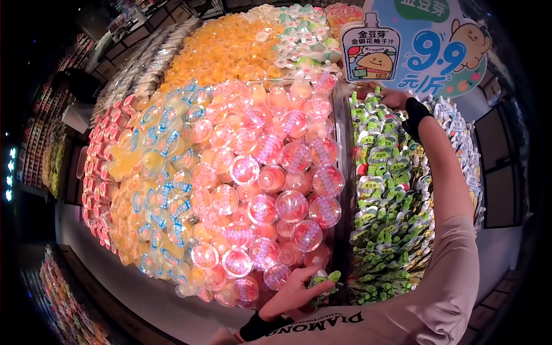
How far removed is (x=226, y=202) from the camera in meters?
0.426

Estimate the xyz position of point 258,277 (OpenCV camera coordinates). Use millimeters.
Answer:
(-36, 306, 455)

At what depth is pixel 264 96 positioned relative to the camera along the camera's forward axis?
1.640 feet

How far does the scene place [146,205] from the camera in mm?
450

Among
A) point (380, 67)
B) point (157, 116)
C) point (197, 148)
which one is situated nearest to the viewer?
point (380, 67)

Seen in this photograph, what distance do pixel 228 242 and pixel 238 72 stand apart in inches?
23.44

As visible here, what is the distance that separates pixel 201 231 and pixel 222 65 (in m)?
0.613

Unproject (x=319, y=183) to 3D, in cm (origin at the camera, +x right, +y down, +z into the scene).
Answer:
(11.0, 2.4, 39.2)

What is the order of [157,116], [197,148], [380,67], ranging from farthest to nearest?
[197,148] → [157,116] → [380,67]

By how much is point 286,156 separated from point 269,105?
21.7 centimetres

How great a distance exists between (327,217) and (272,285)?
0.723 ft

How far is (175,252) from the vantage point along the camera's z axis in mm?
414

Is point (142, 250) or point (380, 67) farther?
point (142, 250)

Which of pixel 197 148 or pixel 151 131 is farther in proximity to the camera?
pixel 197 148

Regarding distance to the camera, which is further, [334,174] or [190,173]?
[190,173]

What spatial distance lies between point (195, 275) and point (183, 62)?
2.983 ft

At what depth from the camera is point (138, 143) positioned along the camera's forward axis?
0.412 meters

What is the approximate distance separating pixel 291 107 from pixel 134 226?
0.649 meters

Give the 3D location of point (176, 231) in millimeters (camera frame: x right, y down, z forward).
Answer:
(-256, 160, 414)

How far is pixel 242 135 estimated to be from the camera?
44.1 cm

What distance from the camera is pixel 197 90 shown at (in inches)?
19.96

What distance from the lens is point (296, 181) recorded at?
0.414 meters

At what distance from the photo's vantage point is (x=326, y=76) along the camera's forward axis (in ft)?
1.478
